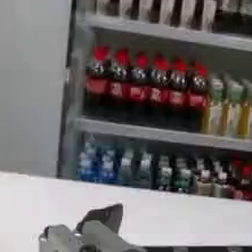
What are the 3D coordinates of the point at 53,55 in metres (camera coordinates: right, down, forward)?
(-0.343, -0.341, 1.870)

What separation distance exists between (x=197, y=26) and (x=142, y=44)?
0.335 m

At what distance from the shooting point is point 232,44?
4.162 ft

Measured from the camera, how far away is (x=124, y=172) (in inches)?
53.54

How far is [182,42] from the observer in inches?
62.68

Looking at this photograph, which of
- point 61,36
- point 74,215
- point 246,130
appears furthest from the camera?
point 61,36

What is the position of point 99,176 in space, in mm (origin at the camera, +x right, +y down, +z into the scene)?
(-88, 179, 1379)

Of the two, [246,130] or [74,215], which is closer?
[74,215]

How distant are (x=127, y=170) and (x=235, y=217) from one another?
799mm

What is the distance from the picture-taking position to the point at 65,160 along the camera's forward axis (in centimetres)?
132.4

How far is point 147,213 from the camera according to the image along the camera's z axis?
0.561m

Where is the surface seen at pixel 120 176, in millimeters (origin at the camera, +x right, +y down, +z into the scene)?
(-15, 179, 1368)

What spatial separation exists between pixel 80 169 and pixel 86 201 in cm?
82.0

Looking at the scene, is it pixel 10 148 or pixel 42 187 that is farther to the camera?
pixel 10 148

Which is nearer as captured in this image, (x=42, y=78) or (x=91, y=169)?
(x=91, y=169)

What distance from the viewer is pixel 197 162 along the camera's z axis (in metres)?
1.470

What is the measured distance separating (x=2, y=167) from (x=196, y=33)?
125.5 centimetres

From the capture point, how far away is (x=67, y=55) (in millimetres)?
1203

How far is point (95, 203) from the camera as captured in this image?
579 millimetres

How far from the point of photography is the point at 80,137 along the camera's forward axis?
165.4cm

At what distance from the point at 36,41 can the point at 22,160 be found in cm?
60.2

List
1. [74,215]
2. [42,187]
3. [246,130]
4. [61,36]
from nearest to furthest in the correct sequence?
[74,215]
[42,187]
[246,130]
[61,36]

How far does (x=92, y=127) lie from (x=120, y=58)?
26.2 cm
